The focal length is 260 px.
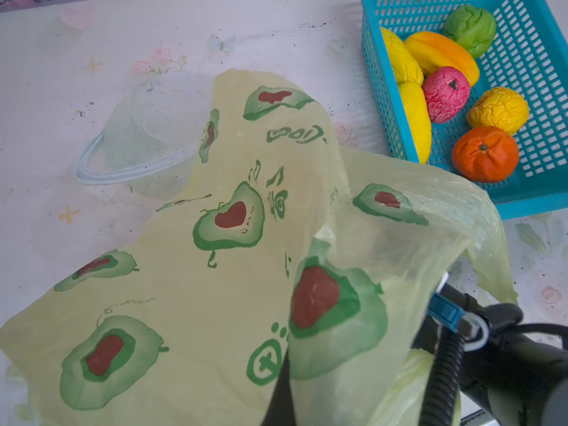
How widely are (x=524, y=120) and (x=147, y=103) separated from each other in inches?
21.49

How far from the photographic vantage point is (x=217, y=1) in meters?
0.442

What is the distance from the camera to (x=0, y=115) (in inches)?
15.52

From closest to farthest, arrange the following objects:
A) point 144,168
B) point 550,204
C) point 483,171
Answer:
point 550,204
point 483,171
point 144,168

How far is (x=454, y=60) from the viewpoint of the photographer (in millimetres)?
360

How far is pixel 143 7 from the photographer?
437 mm

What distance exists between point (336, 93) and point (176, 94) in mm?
247

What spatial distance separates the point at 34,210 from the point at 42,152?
7.7 centimetres

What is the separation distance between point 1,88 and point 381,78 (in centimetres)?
54.6

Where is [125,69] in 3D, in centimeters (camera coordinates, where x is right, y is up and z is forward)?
(-24.1, 20.8, 41.1)

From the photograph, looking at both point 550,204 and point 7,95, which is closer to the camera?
point 550,204

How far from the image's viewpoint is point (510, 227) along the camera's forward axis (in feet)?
1.166

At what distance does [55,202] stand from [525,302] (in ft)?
2.117

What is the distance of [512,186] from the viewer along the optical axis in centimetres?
36.7

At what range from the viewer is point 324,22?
0.433m

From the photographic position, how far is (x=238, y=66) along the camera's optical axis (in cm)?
41.3

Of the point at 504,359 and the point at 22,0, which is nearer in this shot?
the point at 504,359

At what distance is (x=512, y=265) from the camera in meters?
0.345

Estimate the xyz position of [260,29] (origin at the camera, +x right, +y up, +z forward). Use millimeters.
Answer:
(-39, 292, 430)

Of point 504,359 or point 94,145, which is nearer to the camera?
point 504,359

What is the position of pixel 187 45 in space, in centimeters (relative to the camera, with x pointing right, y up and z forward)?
(-15.5, 25.4, 42.2)

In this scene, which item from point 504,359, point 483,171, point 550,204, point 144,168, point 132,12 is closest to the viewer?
point 504,359

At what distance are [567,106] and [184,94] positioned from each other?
1.766ft
